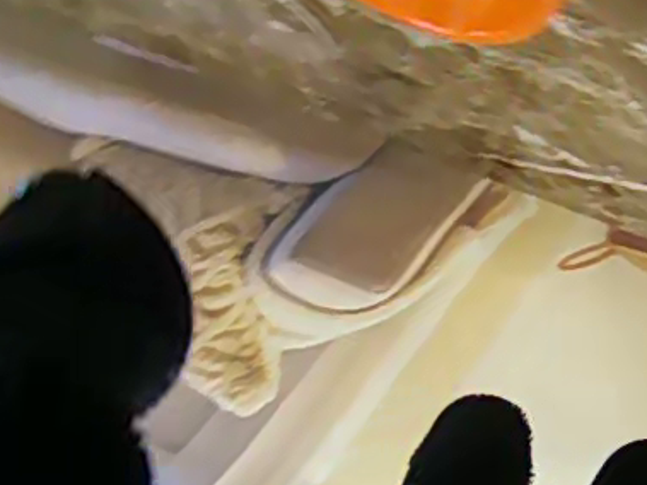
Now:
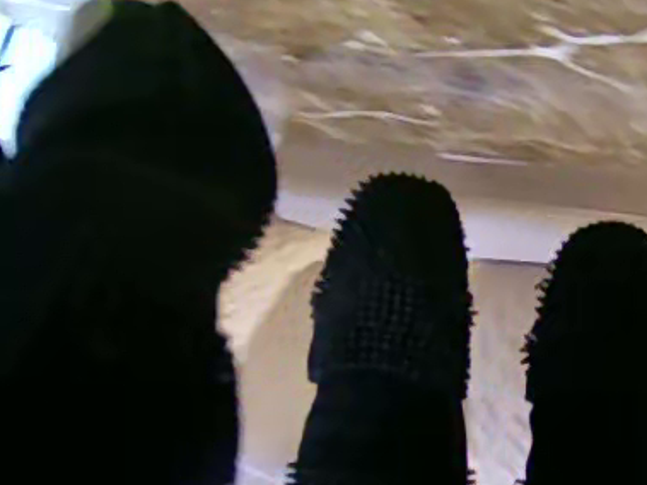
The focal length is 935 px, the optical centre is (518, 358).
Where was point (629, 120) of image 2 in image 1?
[247, 31]
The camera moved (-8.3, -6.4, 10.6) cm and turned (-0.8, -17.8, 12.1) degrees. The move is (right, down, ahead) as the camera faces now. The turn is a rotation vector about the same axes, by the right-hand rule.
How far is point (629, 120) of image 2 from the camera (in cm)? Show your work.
Match in image 1: (247, 31)
Lens distortion: small
Without the rotation = (247, 31) rotated by (0.8, 17.8, -12.1) degrees = (482, 64)
Disparity in x = 482 - 629 = -147 px
Pixels from centre = 482 - 518 = -36 px
Depth = (focal length × move right - pixels from centre × move ahead) / disparity = (935 × (-8.3) - (-36) × 10.6) / (-147) = (-7760.5 - (-381.6)) / (-147) = -7378.9 / (-147) = 50.2 cm
